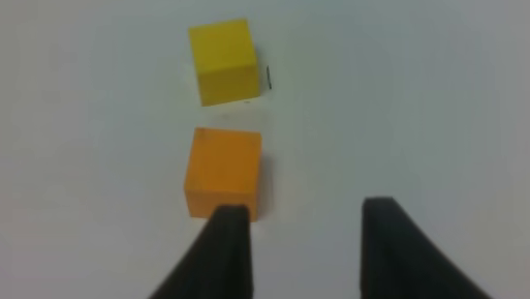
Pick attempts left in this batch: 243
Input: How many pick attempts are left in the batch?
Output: There are 243 pick attempts left in the batch.
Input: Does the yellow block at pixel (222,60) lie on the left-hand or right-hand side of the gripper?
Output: left
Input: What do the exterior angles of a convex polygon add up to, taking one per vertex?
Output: They add up to 360 degrees.
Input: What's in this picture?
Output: A yellow block and an orange block sit on a pale surface, with two dark gripper fingers at the bottom edge.
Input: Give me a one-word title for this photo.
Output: Blocks
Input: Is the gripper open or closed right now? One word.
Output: Open
